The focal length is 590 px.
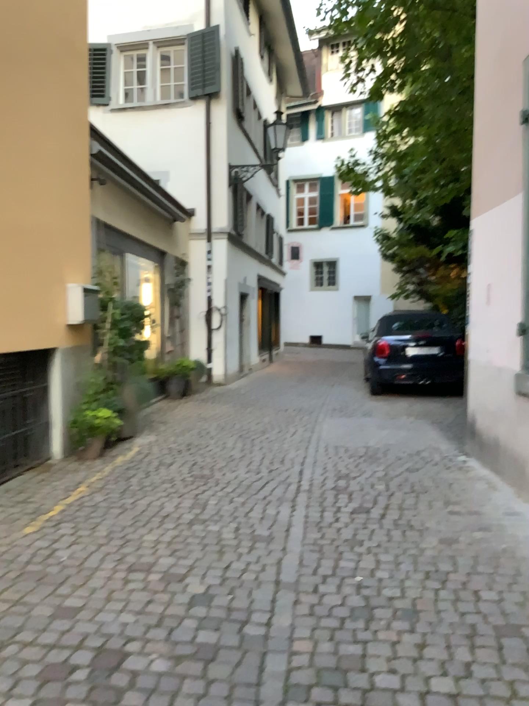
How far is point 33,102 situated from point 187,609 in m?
3.79

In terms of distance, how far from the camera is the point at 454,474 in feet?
15.2

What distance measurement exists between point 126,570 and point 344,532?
129 centimetres

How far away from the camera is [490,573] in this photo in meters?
2.91

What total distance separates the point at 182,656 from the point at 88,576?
0.85 metres

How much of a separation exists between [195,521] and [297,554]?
762mm

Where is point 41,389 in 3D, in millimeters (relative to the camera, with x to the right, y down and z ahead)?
(-1795, 352, 4773)

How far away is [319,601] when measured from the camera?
2.65m

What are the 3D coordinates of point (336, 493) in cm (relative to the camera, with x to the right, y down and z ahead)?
(52, 106, 424)

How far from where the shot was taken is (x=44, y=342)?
4.68 meters

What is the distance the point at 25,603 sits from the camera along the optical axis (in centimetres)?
259

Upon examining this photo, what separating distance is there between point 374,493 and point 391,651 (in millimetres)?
1982

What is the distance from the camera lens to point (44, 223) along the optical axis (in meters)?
4.66

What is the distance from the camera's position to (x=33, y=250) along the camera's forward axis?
14.8ft

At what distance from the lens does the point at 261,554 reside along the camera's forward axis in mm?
3174

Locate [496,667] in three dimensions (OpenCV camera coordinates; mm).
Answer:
(850, 1177, 2158)

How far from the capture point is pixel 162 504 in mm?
3938
